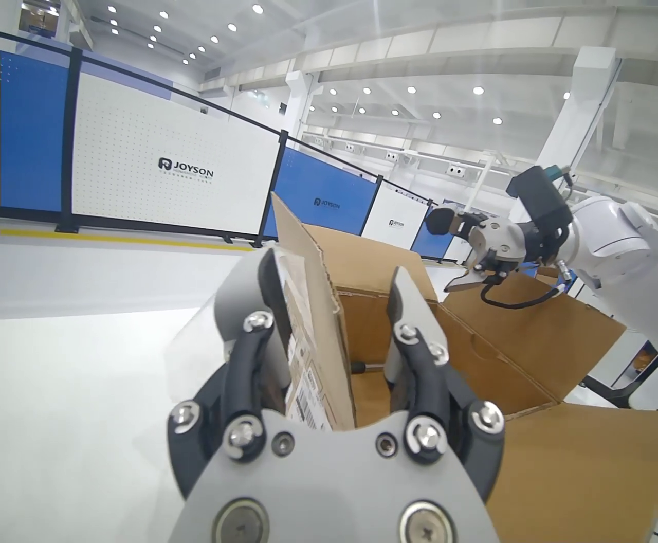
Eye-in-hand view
Operator: How far away from the viewer does the box at (511, 329) sit?
1) 0.80 m
2) 0.08 m
3) 0.37 m
4) 0.17 m
Robot: 3
Operator: Judging from the image, how far is the box at (511, 329) from the spot at pixel (512, 130)?
1) 5.30 m
2) 1.40 m
3) 2.72 m
4) 10.31 m
Robot: 4
Operator: Which lies at the greater depth: the spot at pixel (221, 79) or the spot at pixel (343, 222)?
1) the spot at pixel (343, 222)
2) the spot at pixel (221, 79)
Robot: 2
Operator: Is the spot at pixel (512, 130) nearer to the point the photo was taken from than the spot at pixel (165, 287)?
1) Yes
2) No
Robot: 2
Operator: distance camera the spot at pixel (498, 146)
1) 4.09 m
2) 7.96 m
Robot: 2
Operator: Which of the two, the spot at pixel (474, 39) or the spot at pixel (189, 58), is further from the camera?
1) the spot at pixel (474, 39)
2) the spot at pixel (189, 58)
Robot: 2
Operator: Roughly how far is the spot at pixel (189, 58) from the spot at pixel (165, 287) in the actual scene?
1) 7.14 m
2) 12.36 m
3) 21.40 m
Robot: 2
